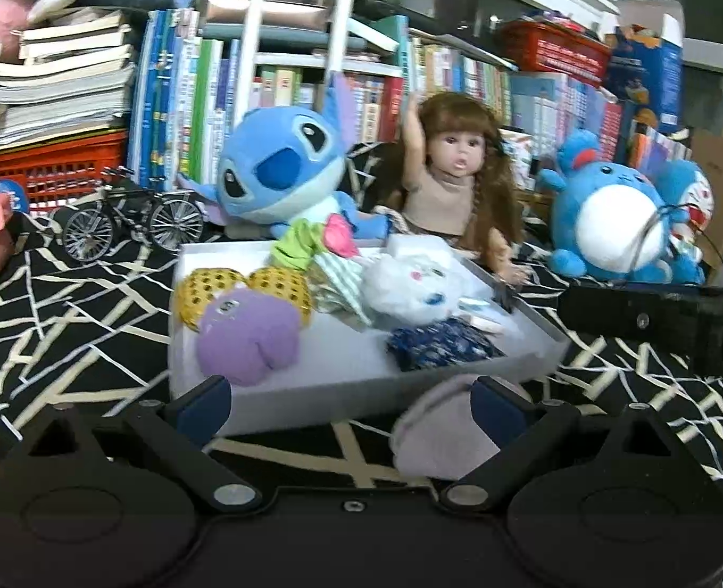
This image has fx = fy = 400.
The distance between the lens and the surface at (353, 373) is 28.4 cm.
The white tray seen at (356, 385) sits 22.8 cm from the camera.
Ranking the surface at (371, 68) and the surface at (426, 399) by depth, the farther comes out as the surface at (371, 68).
